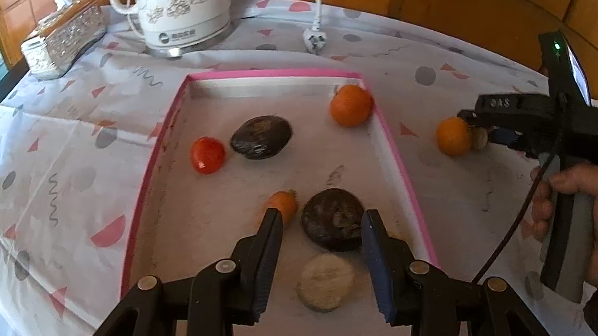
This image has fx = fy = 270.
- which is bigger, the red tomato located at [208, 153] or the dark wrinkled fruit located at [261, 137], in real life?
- the dark wrinkled fruit
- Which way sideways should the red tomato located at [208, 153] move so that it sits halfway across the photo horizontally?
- right
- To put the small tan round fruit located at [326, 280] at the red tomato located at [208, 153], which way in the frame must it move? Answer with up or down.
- up
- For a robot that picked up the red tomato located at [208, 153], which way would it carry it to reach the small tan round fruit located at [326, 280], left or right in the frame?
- right
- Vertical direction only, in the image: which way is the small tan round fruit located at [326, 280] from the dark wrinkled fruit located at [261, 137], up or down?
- down
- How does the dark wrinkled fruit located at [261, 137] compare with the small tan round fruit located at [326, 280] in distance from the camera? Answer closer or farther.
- farther
